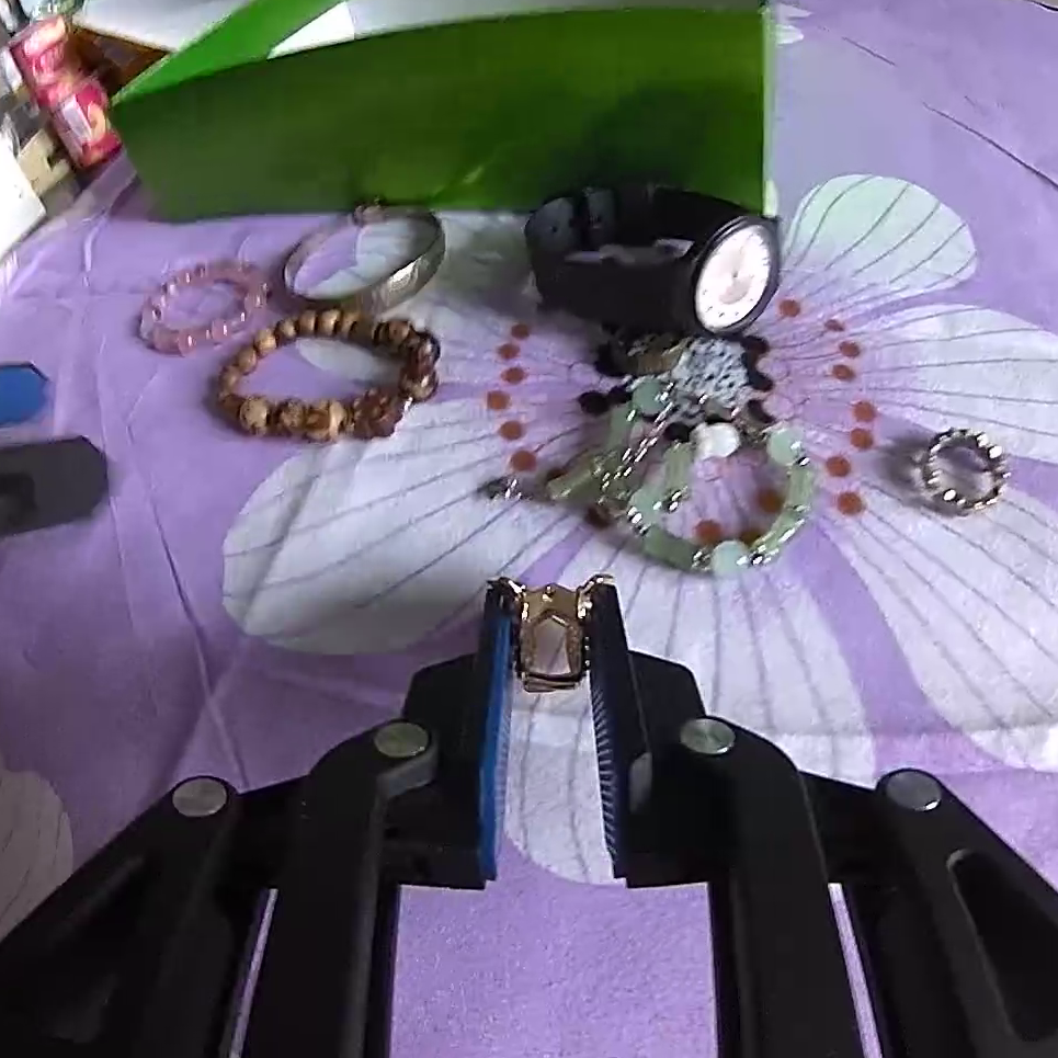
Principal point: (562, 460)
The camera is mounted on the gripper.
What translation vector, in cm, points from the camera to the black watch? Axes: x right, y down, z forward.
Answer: (4.2, -4.3, 15.8)
